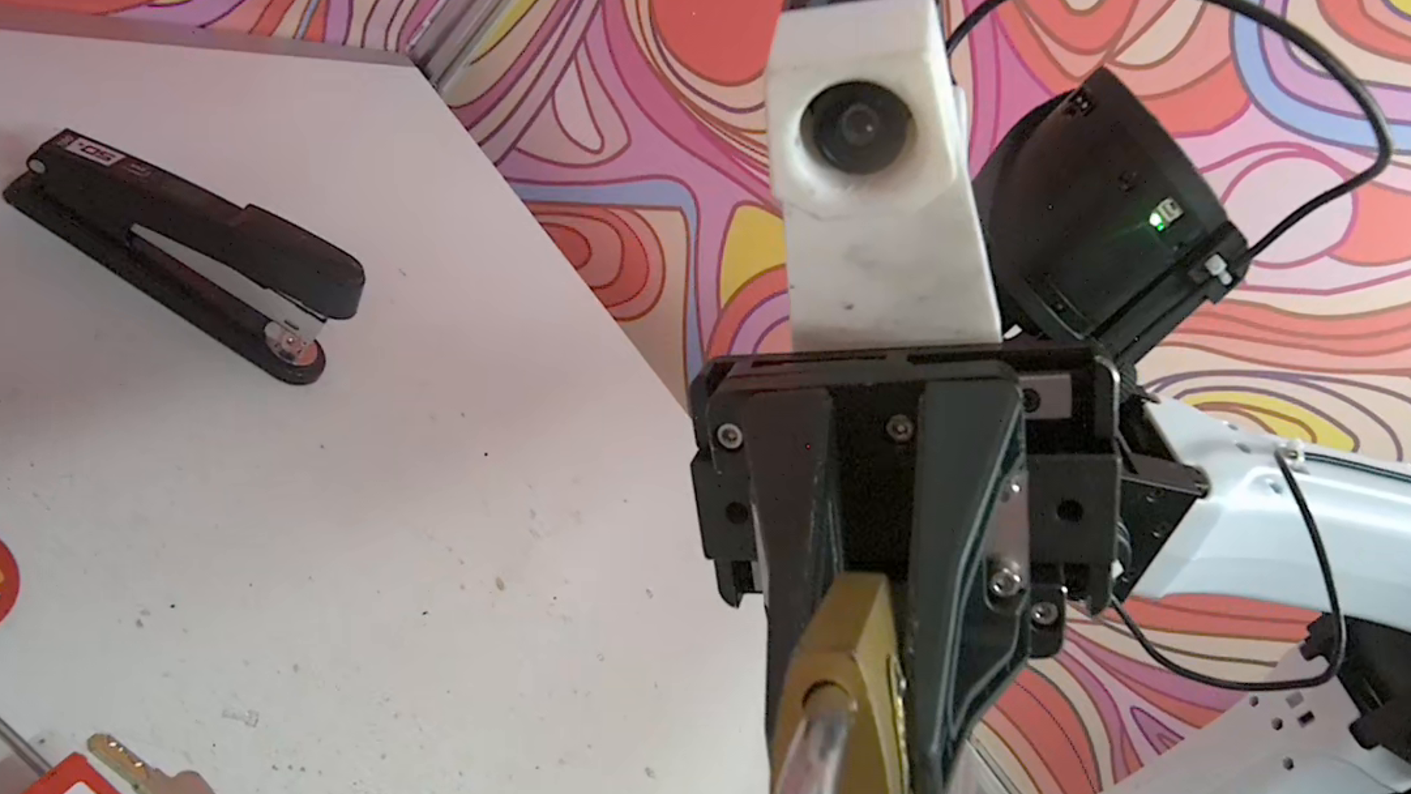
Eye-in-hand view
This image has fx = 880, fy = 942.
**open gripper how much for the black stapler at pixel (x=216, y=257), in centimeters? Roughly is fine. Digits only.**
6

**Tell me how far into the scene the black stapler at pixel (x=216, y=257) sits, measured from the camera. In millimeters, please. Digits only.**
441

